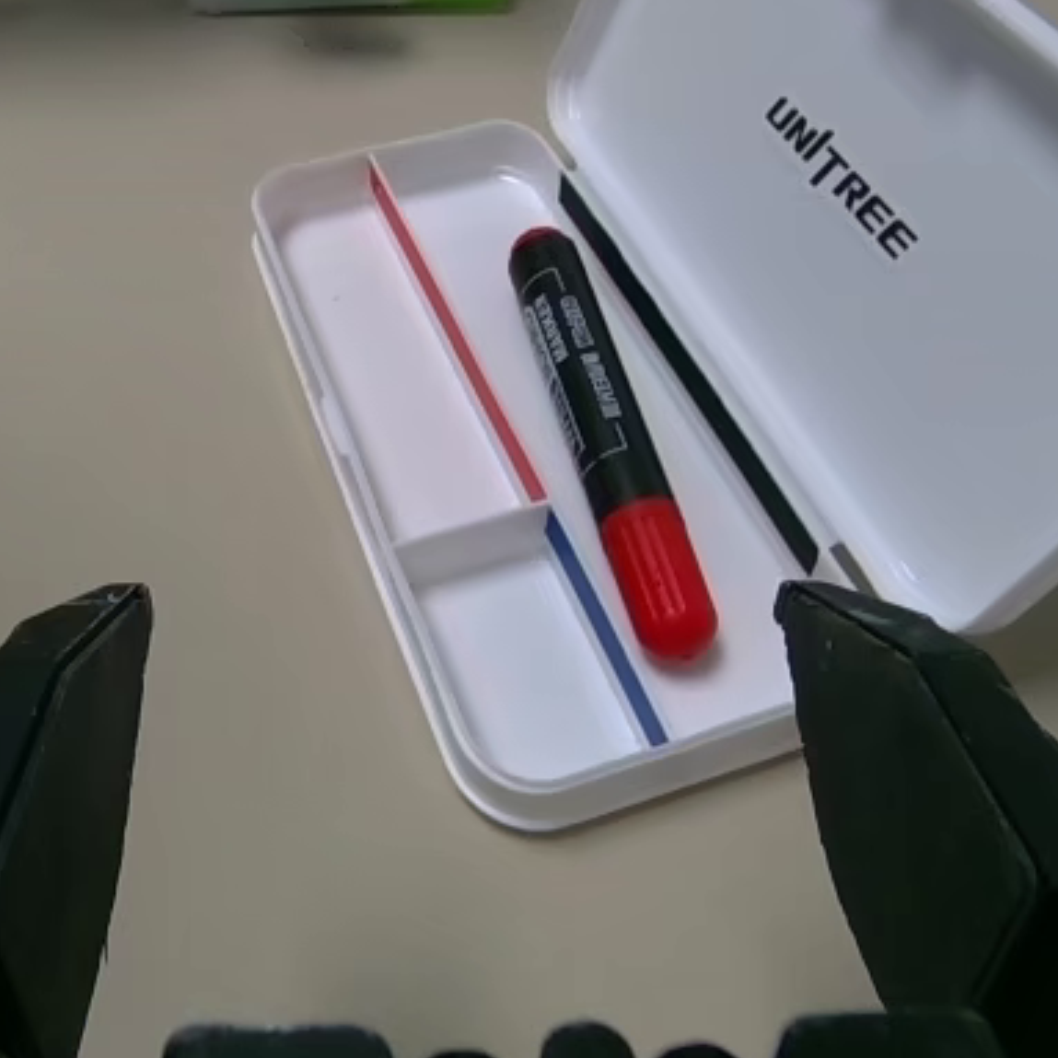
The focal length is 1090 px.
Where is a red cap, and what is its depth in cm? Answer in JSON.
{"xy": [647, 540], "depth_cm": 22.2}
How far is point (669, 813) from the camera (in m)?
0.20
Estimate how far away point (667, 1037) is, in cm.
18.1
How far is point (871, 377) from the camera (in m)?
0.22
